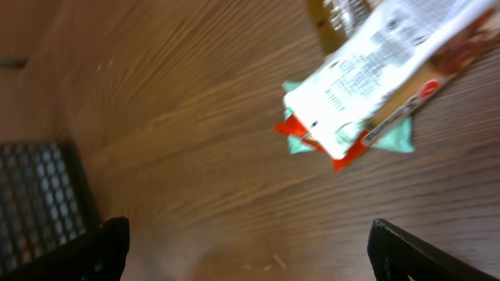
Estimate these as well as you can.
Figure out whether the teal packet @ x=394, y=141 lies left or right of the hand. Going by the photo, right.
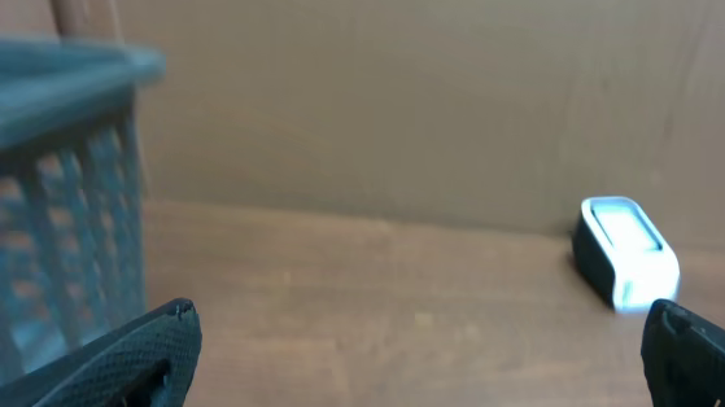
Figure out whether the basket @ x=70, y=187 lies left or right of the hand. Going by the photo, left.
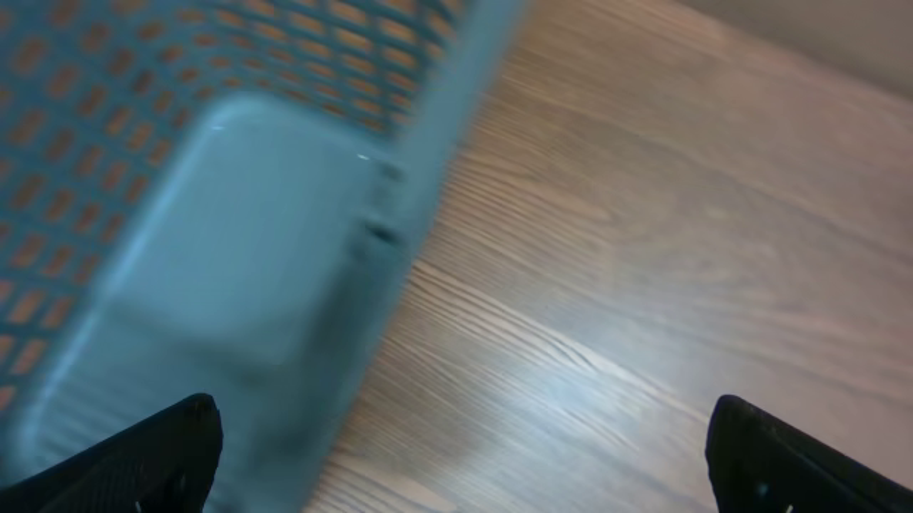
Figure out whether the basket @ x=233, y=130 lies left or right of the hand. Going by the photo, left.
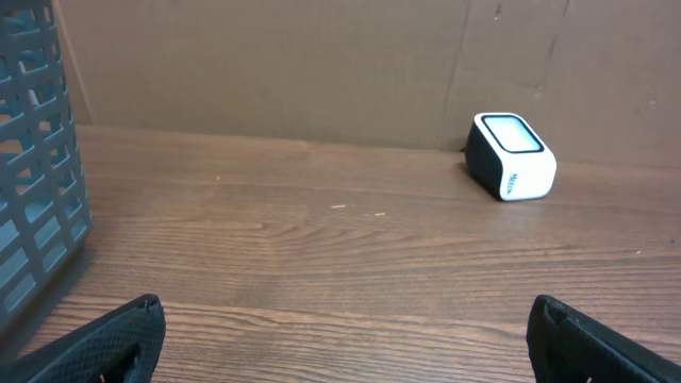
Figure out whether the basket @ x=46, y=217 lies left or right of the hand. Going by the photo, left.
